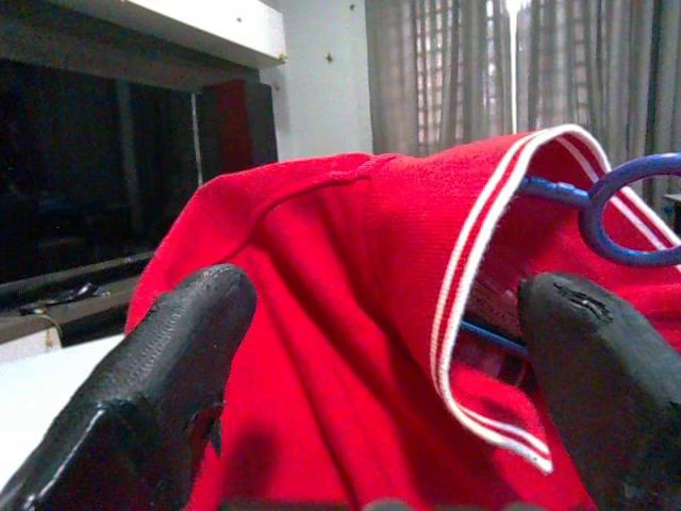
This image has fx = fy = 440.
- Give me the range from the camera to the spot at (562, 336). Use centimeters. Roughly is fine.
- 8 centimeters
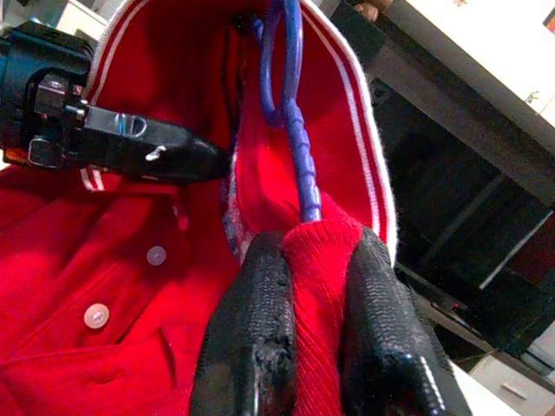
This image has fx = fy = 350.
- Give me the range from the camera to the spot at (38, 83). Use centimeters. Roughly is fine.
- 16 centimeters
